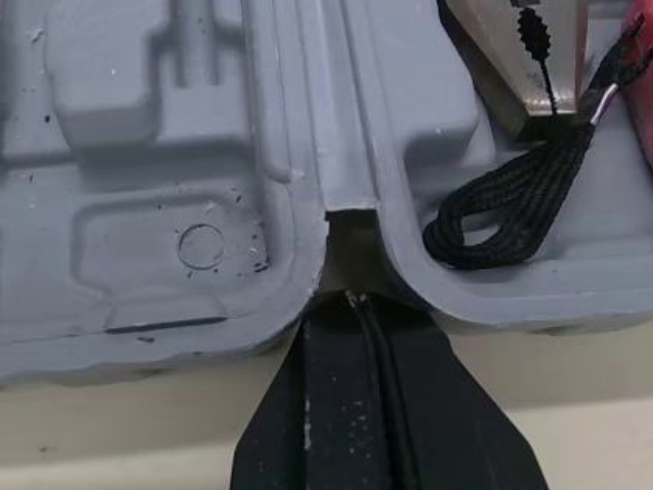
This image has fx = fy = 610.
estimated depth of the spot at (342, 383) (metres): 0.072
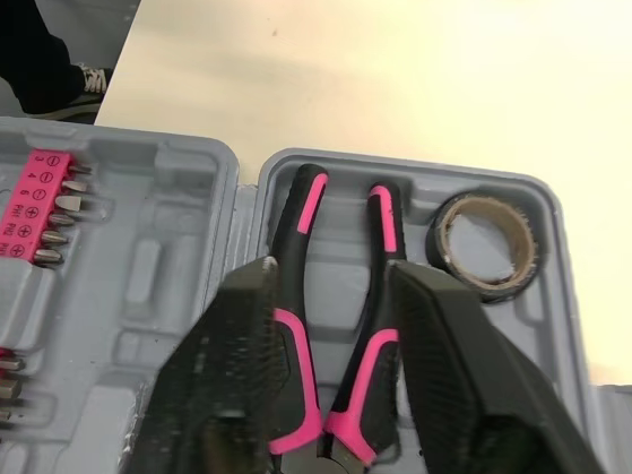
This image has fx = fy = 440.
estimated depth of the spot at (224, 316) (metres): 0.073
